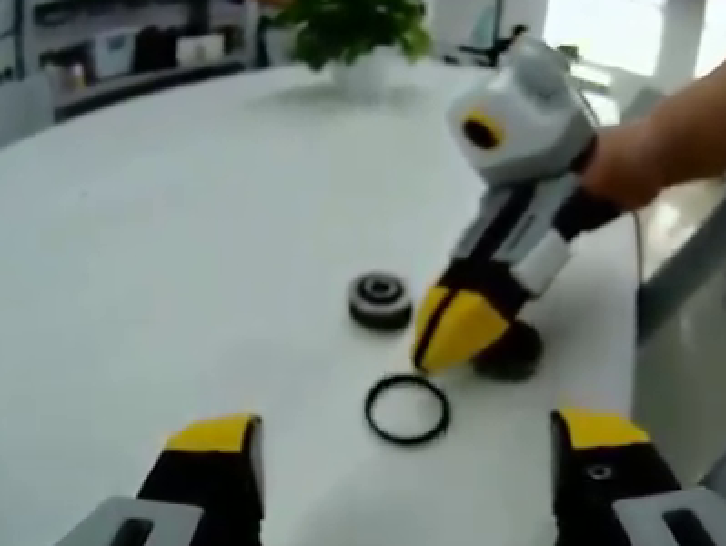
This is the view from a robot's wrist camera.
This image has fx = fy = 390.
closer one (point [617, 175], point [211, 297]) = point [617, 175]
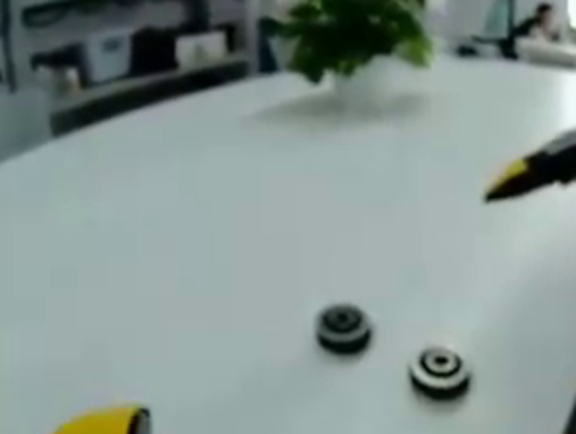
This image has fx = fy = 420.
closer one (point [335, 264], point [377, 179]) = point [335, 264]
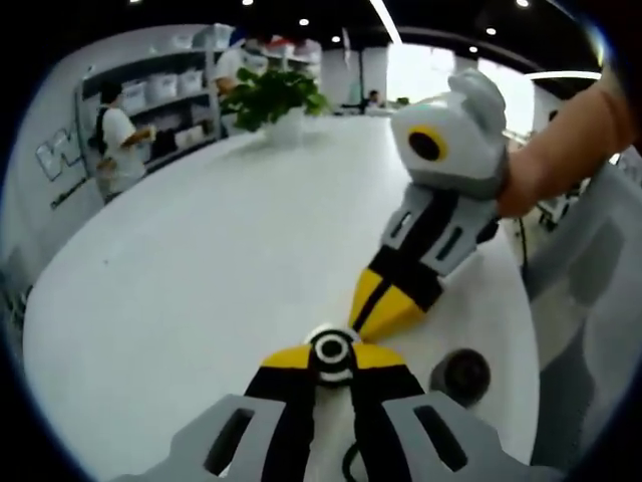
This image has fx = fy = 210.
closer one (point [421, 309], point [373, 284]) = point [421, 309]
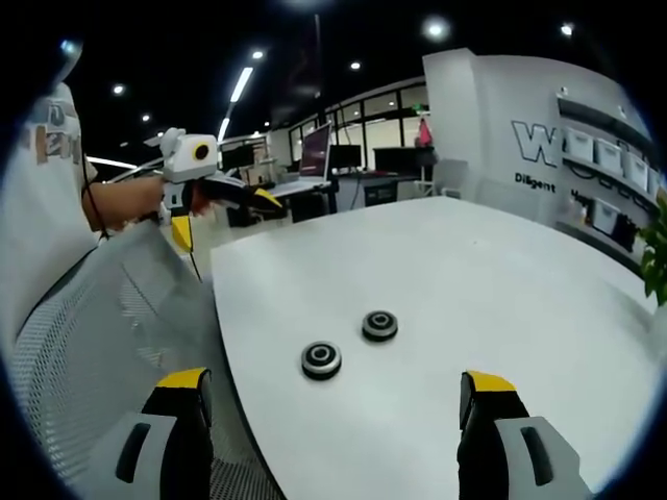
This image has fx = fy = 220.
closer one (point [422, 148], point [450, 264]) = point [450, 264]
